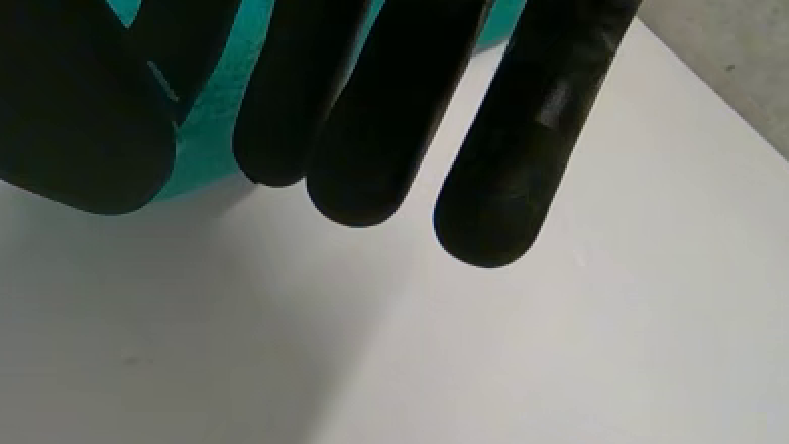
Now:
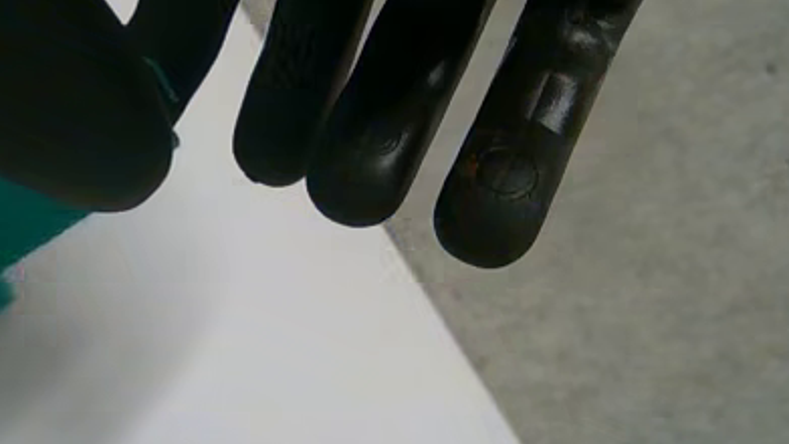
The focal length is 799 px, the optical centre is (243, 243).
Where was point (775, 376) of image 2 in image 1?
out of view
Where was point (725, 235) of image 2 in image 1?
out of view
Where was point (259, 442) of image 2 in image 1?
[697, 275]
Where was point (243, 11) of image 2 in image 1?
out of view
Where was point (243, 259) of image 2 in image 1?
[636, 142]
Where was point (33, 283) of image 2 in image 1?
hidden
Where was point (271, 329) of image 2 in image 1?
[676, 194]
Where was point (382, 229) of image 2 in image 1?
[735, 113]
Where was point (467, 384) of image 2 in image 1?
out of view
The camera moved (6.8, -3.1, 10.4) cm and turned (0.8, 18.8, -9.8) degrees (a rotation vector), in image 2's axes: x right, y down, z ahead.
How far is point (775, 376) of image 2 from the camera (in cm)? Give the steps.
In image 1: out of view, so can't triangulate
Estimated depth ≈ 50.7 cm
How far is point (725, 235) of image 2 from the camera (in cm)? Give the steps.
In image 1: out of view, so can't triangulate
Estimated depth ≈ 49.1 cm
